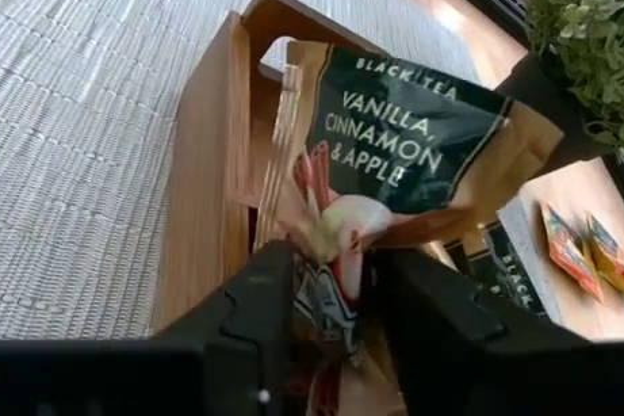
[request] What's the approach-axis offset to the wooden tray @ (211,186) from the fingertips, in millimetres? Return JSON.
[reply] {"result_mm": 26}
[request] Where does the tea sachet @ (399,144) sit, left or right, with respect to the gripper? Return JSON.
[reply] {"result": "right"}
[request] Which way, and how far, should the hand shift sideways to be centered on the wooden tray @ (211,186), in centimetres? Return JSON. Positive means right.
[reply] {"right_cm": -3.4}
